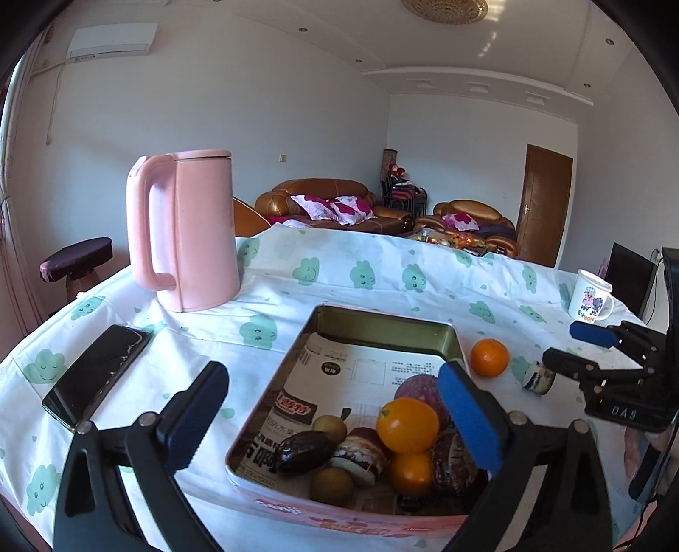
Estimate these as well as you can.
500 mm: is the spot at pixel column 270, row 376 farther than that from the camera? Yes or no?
no
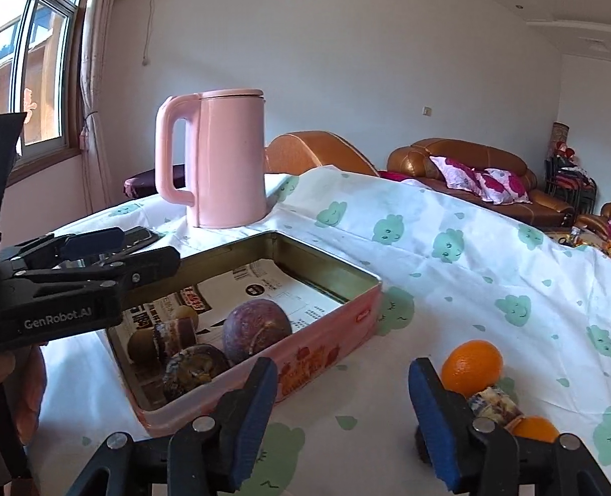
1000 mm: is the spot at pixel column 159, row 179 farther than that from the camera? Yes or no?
no
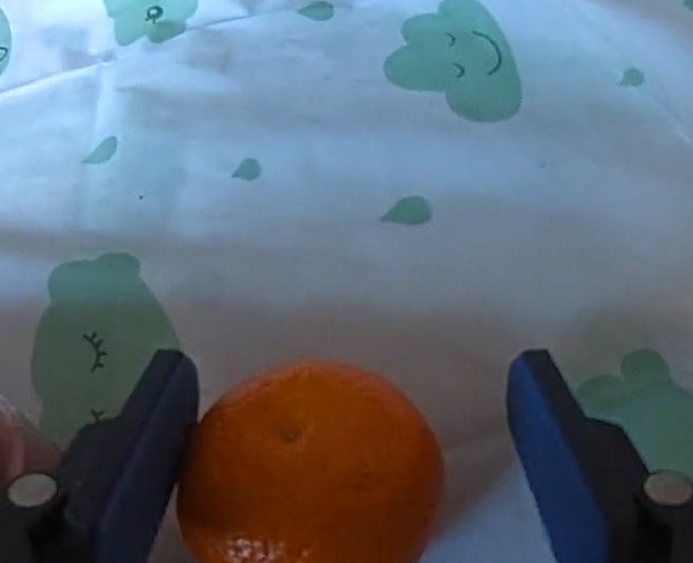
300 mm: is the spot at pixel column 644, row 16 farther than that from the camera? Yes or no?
no
